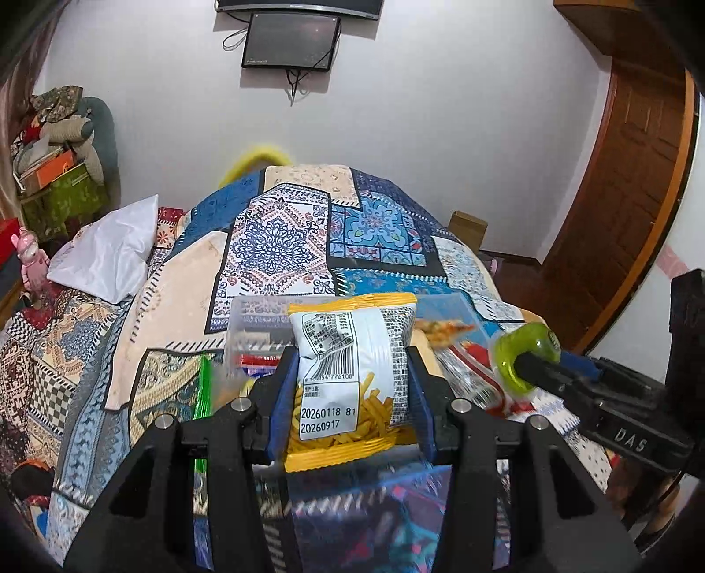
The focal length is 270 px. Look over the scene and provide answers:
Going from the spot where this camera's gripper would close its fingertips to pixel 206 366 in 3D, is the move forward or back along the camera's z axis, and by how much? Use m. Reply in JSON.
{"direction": "forward", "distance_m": 0.032}

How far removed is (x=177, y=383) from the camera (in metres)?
0.232

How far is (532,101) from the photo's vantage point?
3.522ft

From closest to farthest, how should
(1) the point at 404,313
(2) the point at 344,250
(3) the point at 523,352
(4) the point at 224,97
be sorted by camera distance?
(1) the point at 404,313 < (3) the point at 523,352 < (2) the point at 344,250 < (4) the point at 224,97

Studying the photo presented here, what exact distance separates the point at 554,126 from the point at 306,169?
5.694 ft

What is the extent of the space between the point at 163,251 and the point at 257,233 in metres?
0.450

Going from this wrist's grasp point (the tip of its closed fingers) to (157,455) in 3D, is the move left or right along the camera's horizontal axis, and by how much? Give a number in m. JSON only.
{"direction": "left", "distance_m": 0.055}

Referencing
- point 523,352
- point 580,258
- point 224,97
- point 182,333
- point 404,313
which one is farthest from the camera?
point 580,258

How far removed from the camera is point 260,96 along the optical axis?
0.976 meters

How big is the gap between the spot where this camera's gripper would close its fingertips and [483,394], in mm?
119

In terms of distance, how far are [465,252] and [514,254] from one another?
1.654 metres

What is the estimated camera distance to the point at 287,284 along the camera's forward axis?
0.365 meters

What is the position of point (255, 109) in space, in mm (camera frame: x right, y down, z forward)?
(-456, -820, 1015)

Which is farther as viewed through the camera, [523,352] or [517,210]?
[517,210]

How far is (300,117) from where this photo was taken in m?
1.085

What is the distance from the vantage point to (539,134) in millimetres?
1219

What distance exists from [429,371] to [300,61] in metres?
1.238

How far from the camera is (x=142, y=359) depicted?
0.232 m

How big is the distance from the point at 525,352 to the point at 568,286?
2039mm

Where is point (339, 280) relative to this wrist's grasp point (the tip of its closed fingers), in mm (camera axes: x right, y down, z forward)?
(-20, -42, 258)

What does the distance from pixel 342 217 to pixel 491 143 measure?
1318 mm

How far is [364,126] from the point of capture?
1.159 meters

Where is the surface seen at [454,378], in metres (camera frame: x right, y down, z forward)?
(0.080, 0.074, 0.194)

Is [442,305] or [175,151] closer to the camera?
[442,305]

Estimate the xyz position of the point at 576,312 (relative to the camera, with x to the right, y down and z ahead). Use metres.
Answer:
(1.585, 0.194, 1.429)

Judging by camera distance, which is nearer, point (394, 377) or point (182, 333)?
point (394, 377)

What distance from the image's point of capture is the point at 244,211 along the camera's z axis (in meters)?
0.432
